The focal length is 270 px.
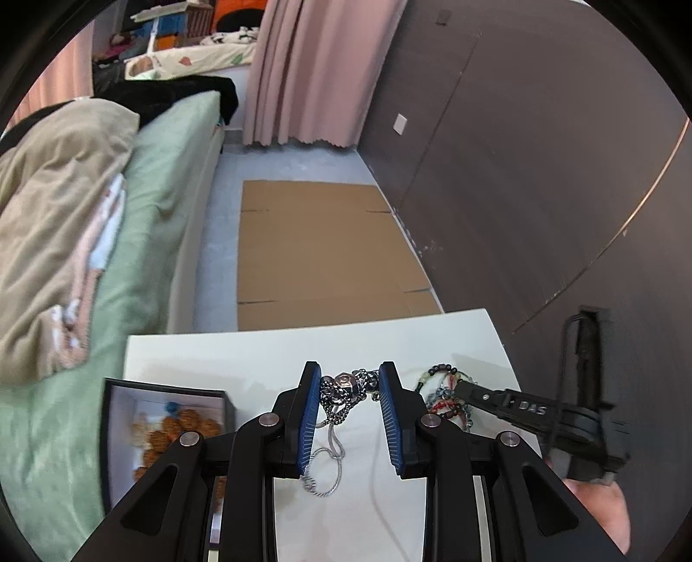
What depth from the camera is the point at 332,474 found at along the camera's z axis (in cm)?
19.3

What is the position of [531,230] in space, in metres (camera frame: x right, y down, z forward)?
(0.475, -0.182, 0.555)

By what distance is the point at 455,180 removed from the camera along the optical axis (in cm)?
80.0

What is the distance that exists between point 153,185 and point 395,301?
778mm

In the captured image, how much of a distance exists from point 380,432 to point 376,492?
0.059 metres

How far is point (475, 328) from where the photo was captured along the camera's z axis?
0.318 m

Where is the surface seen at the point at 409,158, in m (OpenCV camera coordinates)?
(0.271, -0.625, 1.030)

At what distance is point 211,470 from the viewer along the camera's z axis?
62mm

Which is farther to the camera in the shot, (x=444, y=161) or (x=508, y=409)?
(x=444, y=161)

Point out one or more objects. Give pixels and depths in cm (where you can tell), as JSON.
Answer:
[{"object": "silver chain necklace", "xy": [342, 391]}, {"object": "bed", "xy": [143, 225], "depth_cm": 30.6}, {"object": "tabletop", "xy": [268, 355], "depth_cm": 24.1}, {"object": "open black box", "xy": [108, 432]}]

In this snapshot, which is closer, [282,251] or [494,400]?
[494,400]

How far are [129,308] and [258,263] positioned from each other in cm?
63.0

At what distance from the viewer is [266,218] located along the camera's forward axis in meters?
0.984

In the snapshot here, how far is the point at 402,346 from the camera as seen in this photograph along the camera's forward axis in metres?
0.281

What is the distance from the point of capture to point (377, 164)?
1.296 metres

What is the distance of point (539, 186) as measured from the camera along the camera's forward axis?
504mm

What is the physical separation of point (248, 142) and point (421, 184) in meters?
0.963

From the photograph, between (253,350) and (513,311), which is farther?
(513,311)
